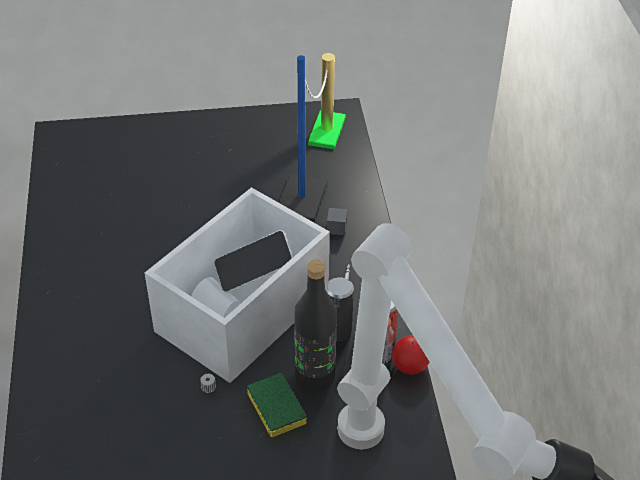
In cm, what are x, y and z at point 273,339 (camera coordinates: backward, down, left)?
(-202.8, 19.3, 9.0)

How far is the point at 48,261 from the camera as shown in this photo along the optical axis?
2.180 m

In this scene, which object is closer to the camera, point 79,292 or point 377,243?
point 377,243

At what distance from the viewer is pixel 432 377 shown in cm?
310.8

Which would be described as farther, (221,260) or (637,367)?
(221,260)

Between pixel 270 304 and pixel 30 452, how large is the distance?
503 millimetres

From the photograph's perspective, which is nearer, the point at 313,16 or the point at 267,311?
the point at 267,311

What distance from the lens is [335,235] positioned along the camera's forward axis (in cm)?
224.2

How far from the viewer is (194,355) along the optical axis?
199.5cm

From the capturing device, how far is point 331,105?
2.414m

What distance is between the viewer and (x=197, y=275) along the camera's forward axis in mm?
2062

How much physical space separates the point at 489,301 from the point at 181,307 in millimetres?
1229

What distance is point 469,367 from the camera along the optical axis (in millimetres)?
1460

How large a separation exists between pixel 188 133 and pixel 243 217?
45.7 cm

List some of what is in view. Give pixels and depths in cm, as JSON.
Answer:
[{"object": "can", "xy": [344, 305], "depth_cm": 195.9}, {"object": "cup", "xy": [215, 297], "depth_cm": 202.3}]

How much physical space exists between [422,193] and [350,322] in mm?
1721

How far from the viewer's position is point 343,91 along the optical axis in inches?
160.70

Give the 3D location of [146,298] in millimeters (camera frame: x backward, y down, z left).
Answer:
(-2111, 118, 351)
